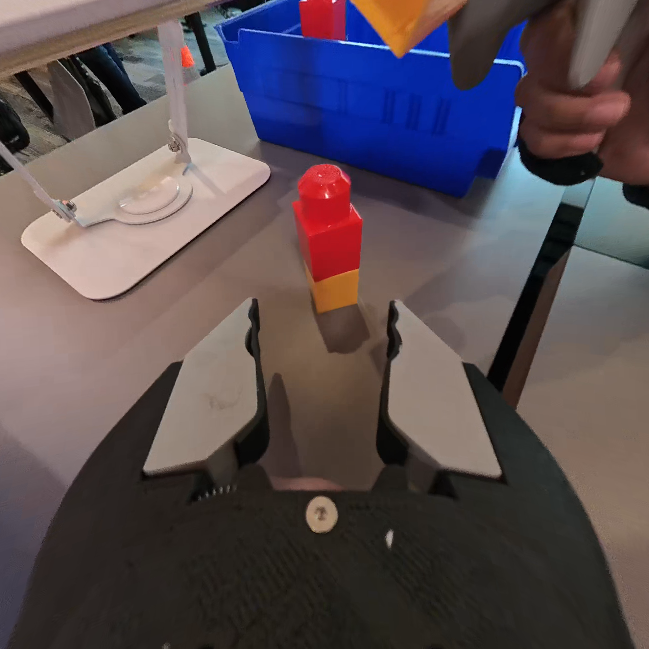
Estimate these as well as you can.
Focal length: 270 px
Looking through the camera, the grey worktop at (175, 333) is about 8.1 inches away.
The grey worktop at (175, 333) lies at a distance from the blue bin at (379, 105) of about 10.1 inches.
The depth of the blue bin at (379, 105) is 9.4 inches.
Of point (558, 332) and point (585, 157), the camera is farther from point (558, 332).
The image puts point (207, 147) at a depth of 13.4 inches.
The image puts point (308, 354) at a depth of 7.5 inches.
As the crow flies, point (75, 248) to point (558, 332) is 16.1 inches.
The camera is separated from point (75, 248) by 10.2 inches.
